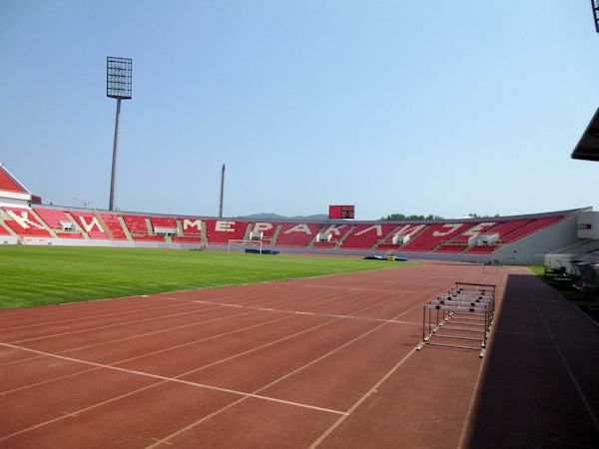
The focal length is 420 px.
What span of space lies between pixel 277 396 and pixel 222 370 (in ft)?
4.98

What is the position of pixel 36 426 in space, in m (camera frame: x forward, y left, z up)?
(4.84, 3.01, -2.31)

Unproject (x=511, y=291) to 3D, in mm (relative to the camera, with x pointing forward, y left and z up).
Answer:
(22469, -11274, -3581)

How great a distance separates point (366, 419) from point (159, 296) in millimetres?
12188

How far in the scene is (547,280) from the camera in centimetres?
3027

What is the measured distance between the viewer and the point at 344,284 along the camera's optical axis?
23.0 m

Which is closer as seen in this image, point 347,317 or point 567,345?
point 567,345

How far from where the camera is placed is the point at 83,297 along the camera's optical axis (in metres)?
14.6

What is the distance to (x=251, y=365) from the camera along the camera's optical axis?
7492 millimetres

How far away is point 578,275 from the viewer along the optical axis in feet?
77.8

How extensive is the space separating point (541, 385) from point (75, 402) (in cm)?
704

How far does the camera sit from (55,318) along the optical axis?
11.1 metres

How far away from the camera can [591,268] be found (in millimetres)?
17828

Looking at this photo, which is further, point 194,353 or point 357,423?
point 194,353

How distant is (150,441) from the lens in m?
4.53

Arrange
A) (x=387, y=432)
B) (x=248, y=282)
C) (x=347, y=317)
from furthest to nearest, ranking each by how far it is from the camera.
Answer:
(x=248, y=282), (x=347, y=317), (x=387, y=432)

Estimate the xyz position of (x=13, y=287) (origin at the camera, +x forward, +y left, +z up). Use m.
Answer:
(16.05, 10.86, -2.41)

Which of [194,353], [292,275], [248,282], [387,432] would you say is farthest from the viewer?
[292,275]

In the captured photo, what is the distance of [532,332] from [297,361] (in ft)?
24.0

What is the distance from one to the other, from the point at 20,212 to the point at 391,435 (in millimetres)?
79468

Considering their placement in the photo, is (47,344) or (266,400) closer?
(266,400)

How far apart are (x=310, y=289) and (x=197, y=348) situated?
11.7 meters

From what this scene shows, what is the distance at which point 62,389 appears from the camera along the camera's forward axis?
6.04m
